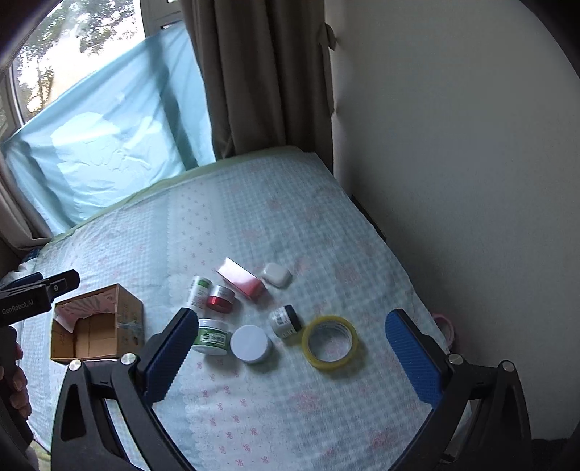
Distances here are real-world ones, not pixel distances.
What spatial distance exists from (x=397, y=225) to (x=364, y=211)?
0.20 meters

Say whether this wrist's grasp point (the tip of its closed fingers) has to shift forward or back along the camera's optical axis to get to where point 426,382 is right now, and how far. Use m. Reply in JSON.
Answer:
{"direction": "back", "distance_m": 0.065}

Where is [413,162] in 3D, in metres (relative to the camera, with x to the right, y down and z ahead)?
(0.329, -0.229, 0.501)

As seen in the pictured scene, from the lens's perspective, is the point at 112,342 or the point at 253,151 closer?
the point at 112,342

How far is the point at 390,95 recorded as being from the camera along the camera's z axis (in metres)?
0.46

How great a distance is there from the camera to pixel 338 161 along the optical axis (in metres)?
0.89

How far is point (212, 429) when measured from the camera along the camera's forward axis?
29.8cm

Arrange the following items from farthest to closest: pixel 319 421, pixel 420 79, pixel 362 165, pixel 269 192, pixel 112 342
1. pixel 362 165
2. pixel 269 192
3. pixel 112 342
4. pixel 420 79
5. pixel 319 421

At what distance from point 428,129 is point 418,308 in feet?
1.36

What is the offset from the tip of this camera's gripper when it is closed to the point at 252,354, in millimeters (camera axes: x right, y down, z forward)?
(-68, 152, 232)

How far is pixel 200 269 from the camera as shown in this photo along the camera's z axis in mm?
514

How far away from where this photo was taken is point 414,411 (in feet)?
0.92

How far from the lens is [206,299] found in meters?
0.43

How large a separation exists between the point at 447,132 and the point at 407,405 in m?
0.56

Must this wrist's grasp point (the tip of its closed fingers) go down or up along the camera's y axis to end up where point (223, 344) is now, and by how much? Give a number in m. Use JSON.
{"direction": "down", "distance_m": 0.137}

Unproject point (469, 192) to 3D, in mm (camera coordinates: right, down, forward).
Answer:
(390, -122, 357)

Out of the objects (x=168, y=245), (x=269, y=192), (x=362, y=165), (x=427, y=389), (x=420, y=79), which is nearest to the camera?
(x=427, y=389)

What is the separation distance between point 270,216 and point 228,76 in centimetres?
50.8

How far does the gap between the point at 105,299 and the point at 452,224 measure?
86.9cm

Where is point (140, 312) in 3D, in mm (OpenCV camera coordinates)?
(-347, 147, 416)

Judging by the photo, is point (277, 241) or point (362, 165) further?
point (362, 165)

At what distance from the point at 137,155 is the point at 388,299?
1.20 metres

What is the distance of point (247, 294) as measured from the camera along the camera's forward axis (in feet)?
1.43

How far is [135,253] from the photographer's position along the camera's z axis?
0.56m

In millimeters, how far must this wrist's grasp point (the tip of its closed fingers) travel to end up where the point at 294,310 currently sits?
321

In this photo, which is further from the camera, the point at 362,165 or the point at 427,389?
the point at 362,165

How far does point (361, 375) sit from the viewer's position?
344 mm
